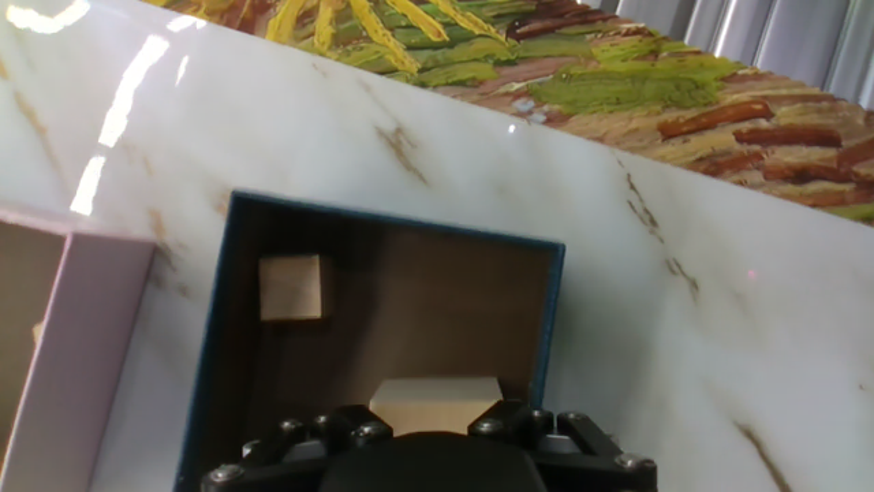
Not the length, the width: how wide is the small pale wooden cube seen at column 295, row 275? ~3.4 centimetres
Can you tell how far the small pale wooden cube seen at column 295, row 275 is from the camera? ~30.4 centimetres
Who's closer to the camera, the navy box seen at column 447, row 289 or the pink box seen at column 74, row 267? the pink box
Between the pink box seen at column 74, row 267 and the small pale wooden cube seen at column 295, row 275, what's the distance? ~9.5 centimetres
